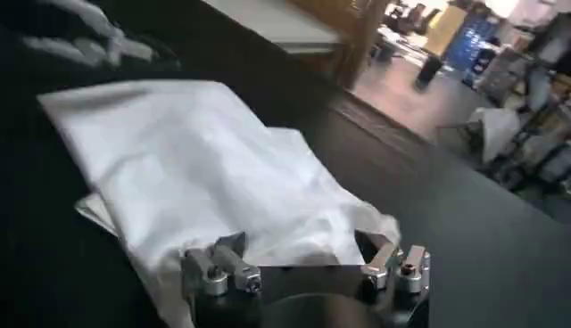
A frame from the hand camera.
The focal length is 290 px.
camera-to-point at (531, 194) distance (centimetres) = 256.6
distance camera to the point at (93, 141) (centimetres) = 25.9
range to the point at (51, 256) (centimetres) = 19.2
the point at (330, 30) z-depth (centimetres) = 110.5
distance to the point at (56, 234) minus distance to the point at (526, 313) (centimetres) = -8.5
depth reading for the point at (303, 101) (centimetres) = 51.0
